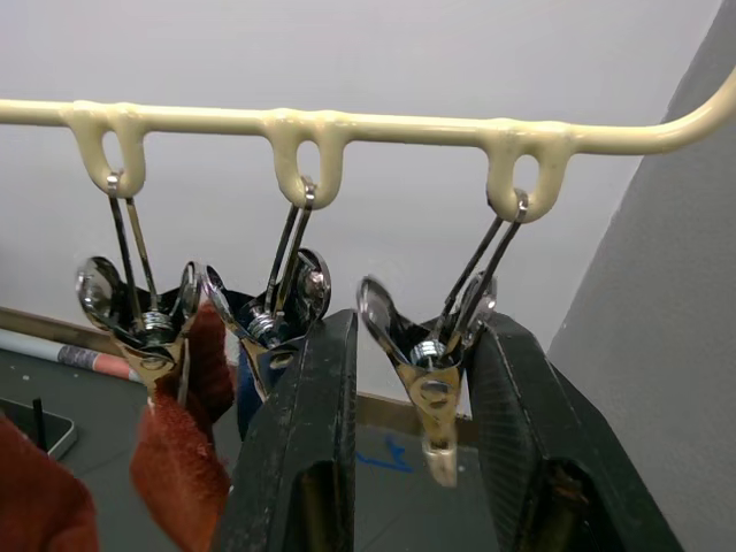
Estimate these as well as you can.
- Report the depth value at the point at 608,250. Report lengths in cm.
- 75.8 cm.
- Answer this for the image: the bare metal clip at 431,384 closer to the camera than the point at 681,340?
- Yes.
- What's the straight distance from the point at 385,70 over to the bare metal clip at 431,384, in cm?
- It's about 70.4 cm.
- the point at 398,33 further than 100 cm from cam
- No.
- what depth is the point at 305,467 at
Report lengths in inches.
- Approximately 2.4 in.
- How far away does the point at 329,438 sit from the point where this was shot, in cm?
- It's about 6.4 cm away.
